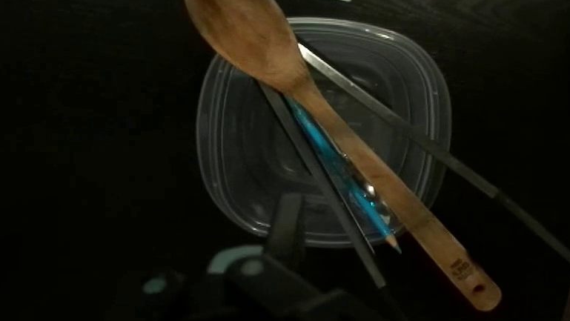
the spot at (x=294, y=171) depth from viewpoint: 461 mm
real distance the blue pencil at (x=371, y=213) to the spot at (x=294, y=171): 98 mm
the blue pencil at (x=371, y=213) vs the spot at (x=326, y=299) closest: the spot at (x=326, y=299)
